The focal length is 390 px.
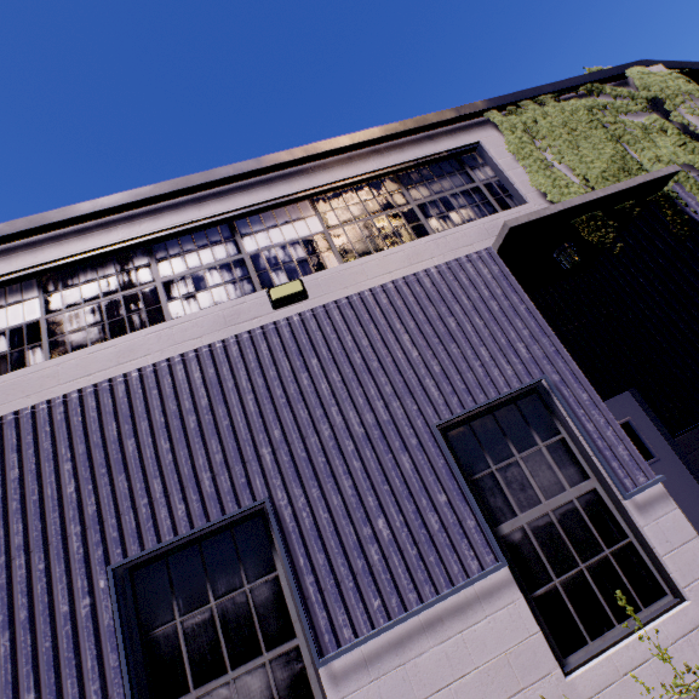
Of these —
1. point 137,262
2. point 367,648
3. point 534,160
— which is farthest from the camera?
point 534,160

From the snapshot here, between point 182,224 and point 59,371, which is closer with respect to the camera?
point 59,371

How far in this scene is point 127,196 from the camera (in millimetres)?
5592

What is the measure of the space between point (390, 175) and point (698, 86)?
6.02 meters

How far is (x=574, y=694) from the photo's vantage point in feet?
11.2

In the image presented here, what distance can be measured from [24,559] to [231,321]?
3.09 m

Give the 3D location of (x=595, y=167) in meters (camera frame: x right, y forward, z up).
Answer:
(3.90, 6.03, 2.87)

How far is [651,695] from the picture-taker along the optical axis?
3400 mm

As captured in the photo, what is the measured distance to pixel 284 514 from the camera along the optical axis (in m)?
4.00

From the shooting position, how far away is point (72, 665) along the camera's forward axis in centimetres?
347

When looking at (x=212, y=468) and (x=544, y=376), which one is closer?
(x=212, y=468)

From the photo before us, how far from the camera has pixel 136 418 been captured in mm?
4394

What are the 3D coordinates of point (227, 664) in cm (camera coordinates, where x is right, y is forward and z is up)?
(-112, 359, -289)

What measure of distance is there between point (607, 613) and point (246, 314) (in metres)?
5.08

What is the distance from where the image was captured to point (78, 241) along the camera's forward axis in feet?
17.8

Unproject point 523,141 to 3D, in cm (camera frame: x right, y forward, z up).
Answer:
(290, 634, 345)

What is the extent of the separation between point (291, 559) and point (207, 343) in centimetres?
262

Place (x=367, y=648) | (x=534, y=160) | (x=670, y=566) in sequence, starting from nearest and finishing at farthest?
1. (x=367, y=648)
2. (x=670, y=566)
3. (x=534, y=160)

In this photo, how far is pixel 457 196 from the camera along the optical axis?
611 cm

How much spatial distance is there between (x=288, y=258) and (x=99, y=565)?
410cm

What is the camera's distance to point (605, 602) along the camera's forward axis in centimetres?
382

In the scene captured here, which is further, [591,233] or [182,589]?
[591,233]

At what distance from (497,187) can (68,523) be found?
7.16 meters
